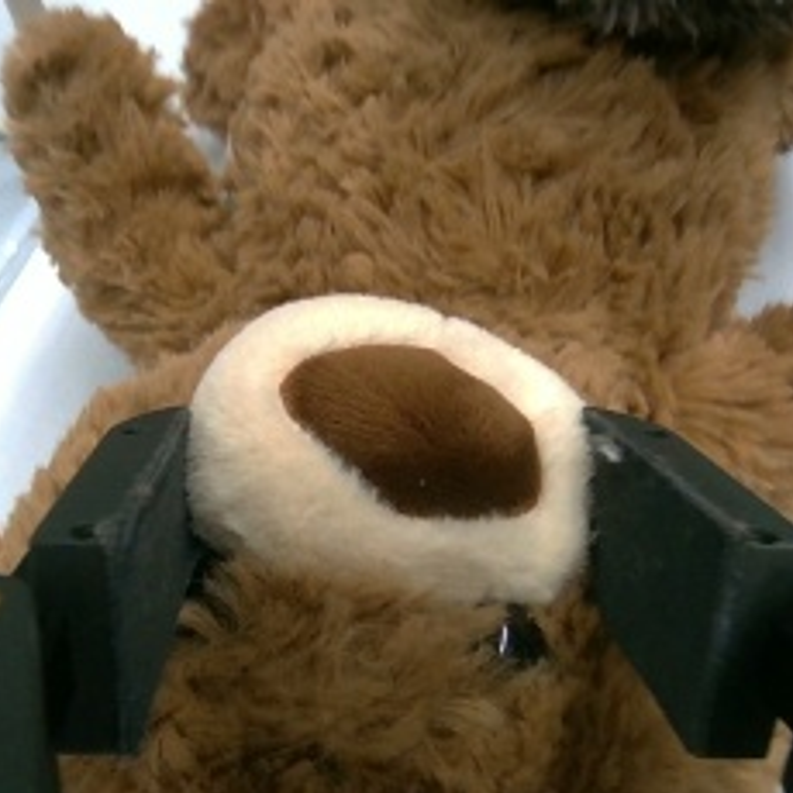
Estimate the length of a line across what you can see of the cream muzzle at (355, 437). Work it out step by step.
Real span ~ 5.6 cm
Edge pixels: (191, 406), (584, 481)
Span in the image = sqrt((584 - 191)**2 + (481 - 406)**2) = 400 px
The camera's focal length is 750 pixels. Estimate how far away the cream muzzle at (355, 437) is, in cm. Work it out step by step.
Depth = focal length * real span / span in the image = 750 * 5.6 / 400 = 10.5 cm
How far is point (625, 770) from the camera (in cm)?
9.1
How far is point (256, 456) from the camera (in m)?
0.097
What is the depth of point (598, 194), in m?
0.152
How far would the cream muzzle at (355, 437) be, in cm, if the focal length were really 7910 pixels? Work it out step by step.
Depth = focal length * real span / span in the image = 7910 * 5.6 / 400 = 110.7 cm
